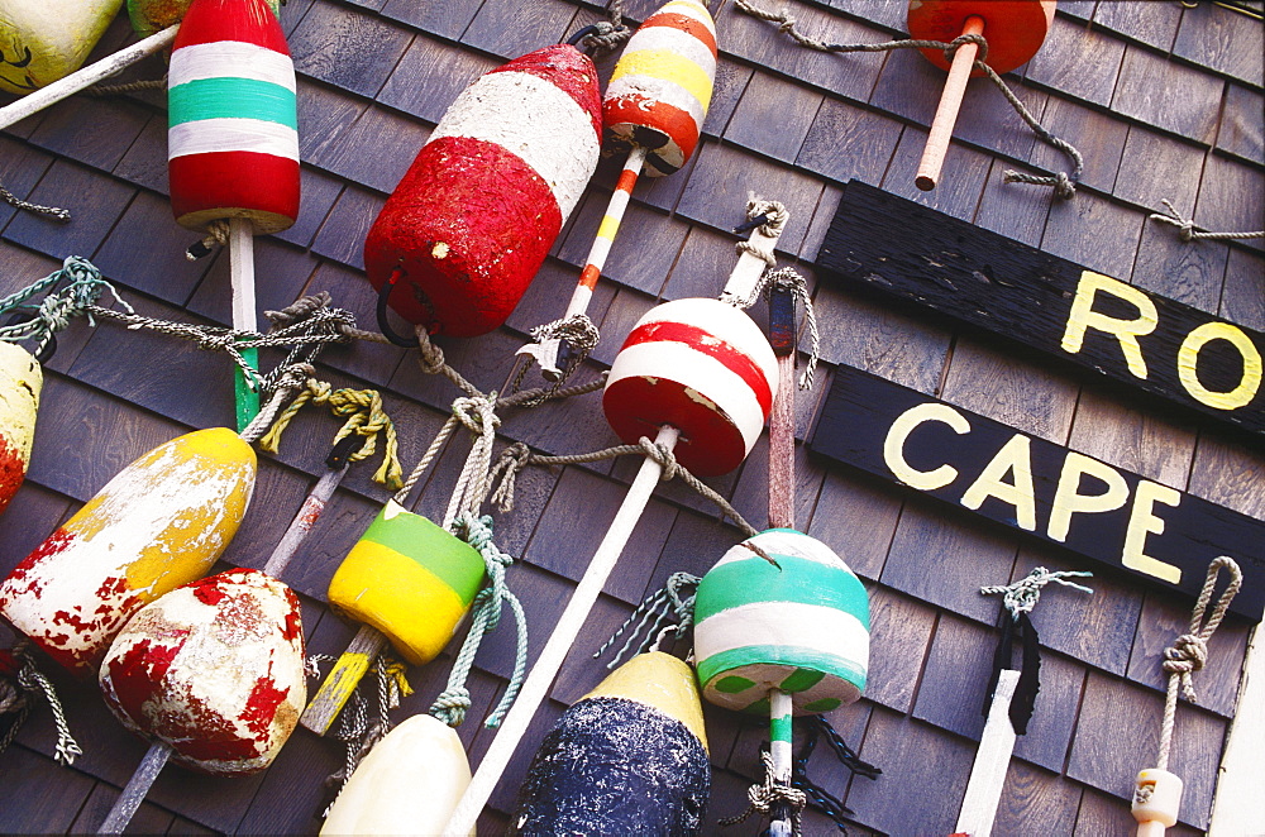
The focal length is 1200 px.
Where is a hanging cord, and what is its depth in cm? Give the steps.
Location: (625, 452)
Opposite edges: (504, 454), (754, 527)
Apparent size = √((754 - 504)² + (527 - 454)²) = 260 px
True size ≈ 26.5 cm
Distance = focal length · true size / apparent size = 1200 · 26.5 / 260 = 122.3 cm
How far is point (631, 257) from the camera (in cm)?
137.5
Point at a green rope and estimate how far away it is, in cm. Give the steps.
Location: (481, 626)
Opposite edges: (486, 725), (491, 520)
Apparent size = √((491 - 486)² + (725 - 520)²) = 205 px
True size ≈ 20.1 cm
Distance = focal length · true size / apparent size = 1200 · 20.1 / 205 = 117.7 cm
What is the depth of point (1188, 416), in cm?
134.1
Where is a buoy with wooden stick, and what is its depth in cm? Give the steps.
Location: (488, 194)
Opposite edges: (387, 330), (580, 52)
Apparent size = √((580 - 387)² + (330 - 52)²) = 338 px
True size ≈ 34.7 cm
Distance = focal length · true size / apparent size = 1200 · 34.7 / 338 = 123.2 cm
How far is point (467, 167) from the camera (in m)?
1.21
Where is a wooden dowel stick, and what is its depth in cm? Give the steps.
Location: (592, 262)
Opposite edges: (542, 371), (643, 148)
Apparent size = √((643 - 542)² + (371 - 148)²) = 245 px
True size ≈ 27.1 cm
Distance = focal length · true size / apparent size = 1200 · 27.1 / 245 = 132.7 cm
